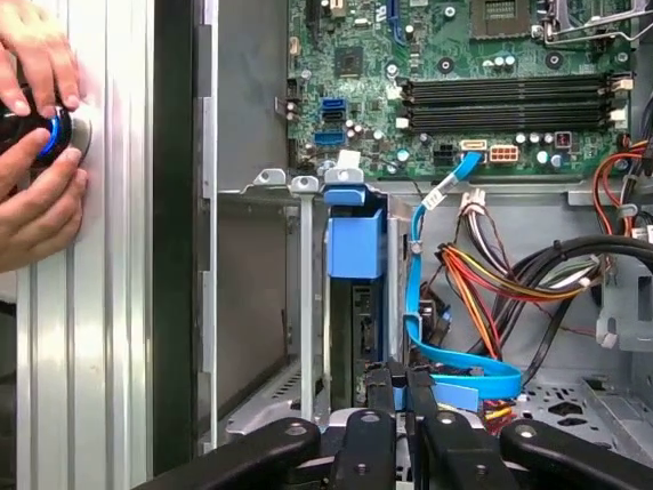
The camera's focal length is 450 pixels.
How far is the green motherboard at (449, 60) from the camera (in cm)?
32.5
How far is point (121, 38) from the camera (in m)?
0.397
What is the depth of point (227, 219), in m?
0.259
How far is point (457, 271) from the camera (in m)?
0.283
